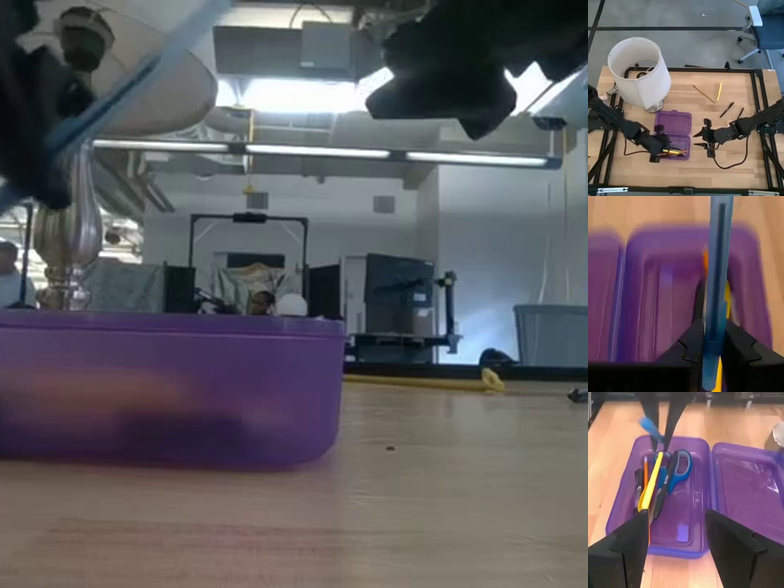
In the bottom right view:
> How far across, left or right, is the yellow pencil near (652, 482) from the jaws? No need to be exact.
Measured sideways from the fingers, the position of the yellow pencil near (652, 482) is 3 cm to the left.
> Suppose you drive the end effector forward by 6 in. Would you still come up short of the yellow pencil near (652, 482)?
yes
